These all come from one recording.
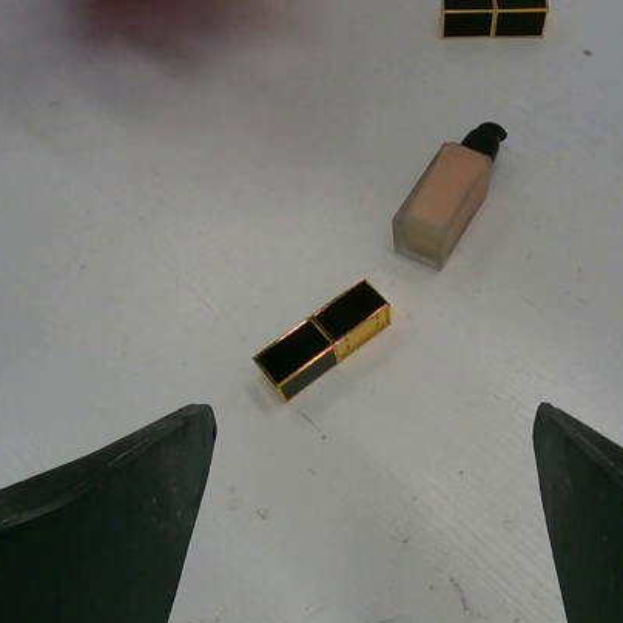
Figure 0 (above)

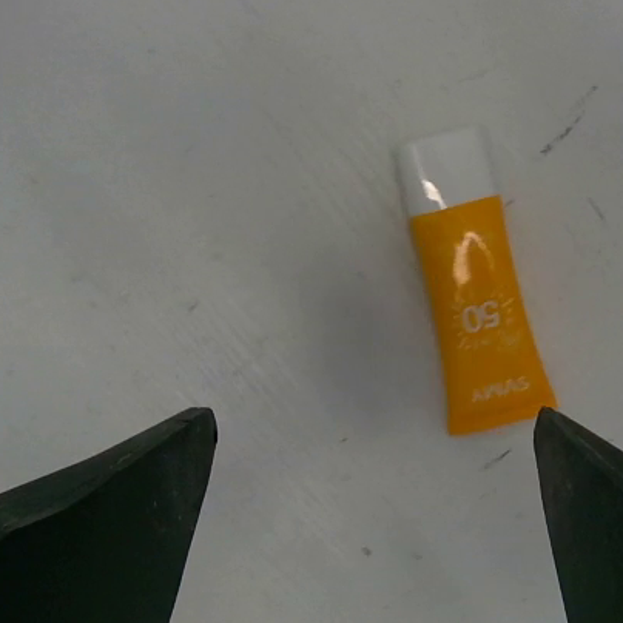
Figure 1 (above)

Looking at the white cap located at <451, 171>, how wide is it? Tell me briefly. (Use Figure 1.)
3.2 cm, roughly.
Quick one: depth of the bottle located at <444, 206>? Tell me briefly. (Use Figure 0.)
It's roughly 33.7 cm from the lens.
